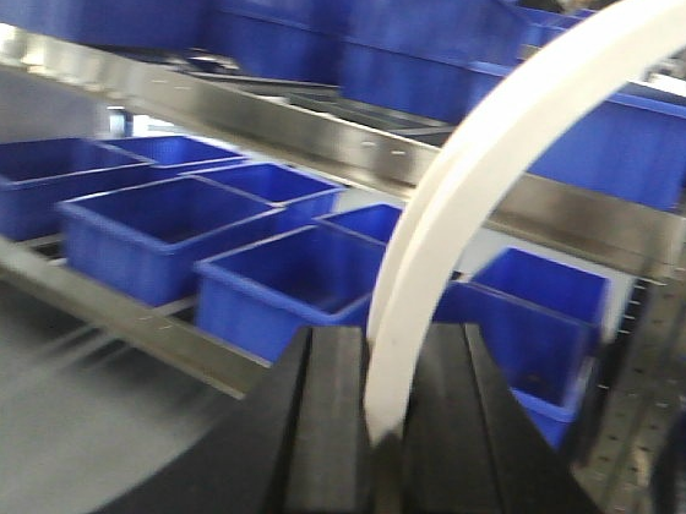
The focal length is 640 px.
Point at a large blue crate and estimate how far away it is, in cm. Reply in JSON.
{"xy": [137, 239], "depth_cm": 145.2}
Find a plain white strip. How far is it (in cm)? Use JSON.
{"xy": [608, 49], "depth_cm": 8.7}
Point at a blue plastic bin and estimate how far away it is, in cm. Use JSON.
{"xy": [50, 184], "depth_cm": 169.6}
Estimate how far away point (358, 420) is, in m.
0.088
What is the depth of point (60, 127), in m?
2.102
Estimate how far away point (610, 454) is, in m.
1.164
